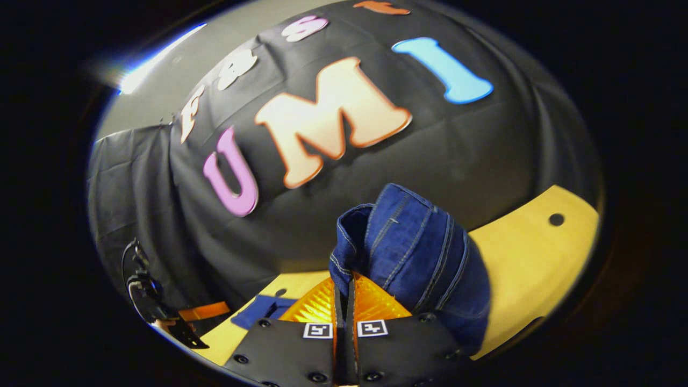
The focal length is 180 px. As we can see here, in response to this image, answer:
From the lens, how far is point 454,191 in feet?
1.257

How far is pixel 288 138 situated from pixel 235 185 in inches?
11.22

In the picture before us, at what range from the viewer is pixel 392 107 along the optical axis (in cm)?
37.8

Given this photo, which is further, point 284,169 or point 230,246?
point 230,246

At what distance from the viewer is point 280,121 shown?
0.456m

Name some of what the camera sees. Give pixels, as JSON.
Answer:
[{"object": "bare table", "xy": [527, 252]}]

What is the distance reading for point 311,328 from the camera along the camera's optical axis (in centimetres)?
5.4

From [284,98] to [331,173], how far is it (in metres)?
0.322

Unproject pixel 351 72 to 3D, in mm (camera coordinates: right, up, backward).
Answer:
(24, 411, -372)

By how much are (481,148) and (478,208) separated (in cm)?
18.9

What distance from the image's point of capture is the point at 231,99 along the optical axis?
47.4cm

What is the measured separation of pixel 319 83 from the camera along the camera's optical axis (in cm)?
39.6

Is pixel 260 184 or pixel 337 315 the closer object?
pixel 337 315

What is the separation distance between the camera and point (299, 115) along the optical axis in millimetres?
441

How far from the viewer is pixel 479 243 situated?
1.035 feet

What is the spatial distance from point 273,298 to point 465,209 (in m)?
0.680

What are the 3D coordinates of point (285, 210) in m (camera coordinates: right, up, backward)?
(-0.180, -0.043, -0.523)

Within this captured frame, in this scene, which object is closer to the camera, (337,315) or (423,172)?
(337,315)
